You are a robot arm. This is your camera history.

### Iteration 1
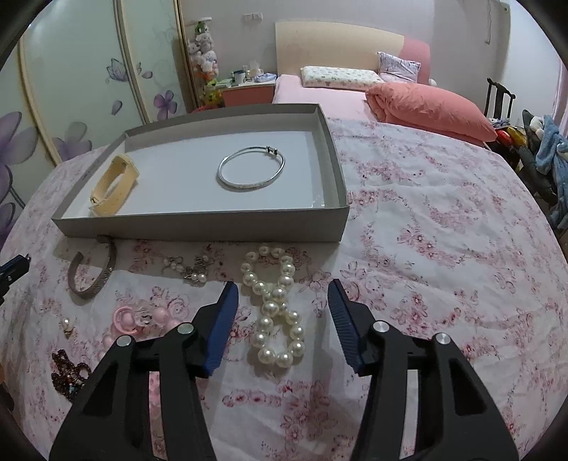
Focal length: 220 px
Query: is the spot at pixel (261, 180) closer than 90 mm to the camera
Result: no
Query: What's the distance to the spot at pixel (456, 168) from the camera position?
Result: 218 mm
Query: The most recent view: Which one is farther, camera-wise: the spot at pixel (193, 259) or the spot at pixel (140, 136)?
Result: the spot at pixel (140, 136)
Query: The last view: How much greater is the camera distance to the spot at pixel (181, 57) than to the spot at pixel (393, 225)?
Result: 1208 mm

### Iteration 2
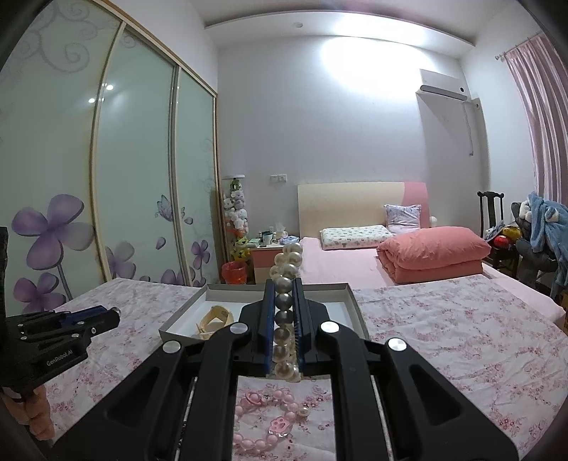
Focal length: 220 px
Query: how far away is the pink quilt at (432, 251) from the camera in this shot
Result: 1003 mm
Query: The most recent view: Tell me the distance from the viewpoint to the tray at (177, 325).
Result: 339 mm

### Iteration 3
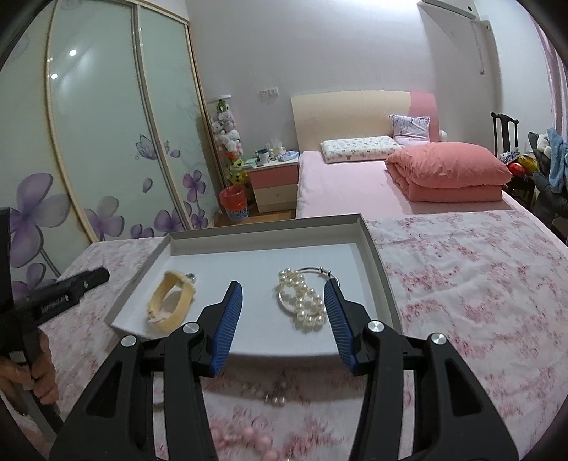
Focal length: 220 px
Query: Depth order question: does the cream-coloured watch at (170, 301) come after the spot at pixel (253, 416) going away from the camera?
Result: yes
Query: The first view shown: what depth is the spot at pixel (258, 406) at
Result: 88 mm

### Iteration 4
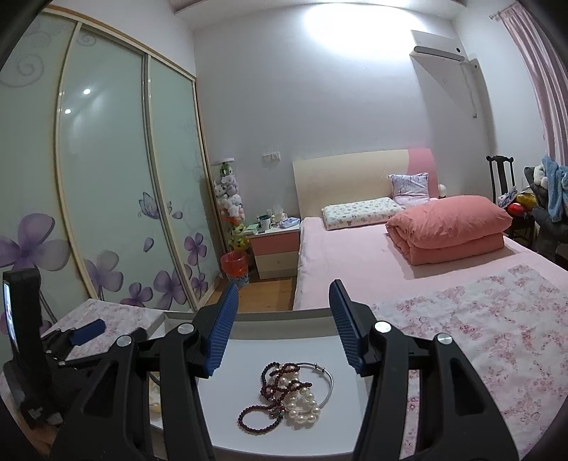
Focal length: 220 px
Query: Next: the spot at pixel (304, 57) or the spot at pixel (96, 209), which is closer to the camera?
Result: the spot at pixel (96, 209)
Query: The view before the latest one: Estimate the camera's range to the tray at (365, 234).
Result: 273 mm
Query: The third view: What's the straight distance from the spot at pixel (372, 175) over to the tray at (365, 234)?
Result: 1185 mm
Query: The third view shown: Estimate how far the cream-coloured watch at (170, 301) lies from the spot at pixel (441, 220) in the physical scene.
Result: 429 mm
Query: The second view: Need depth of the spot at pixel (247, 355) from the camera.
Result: 68 mm
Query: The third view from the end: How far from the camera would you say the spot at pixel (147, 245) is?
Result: 1232 mm
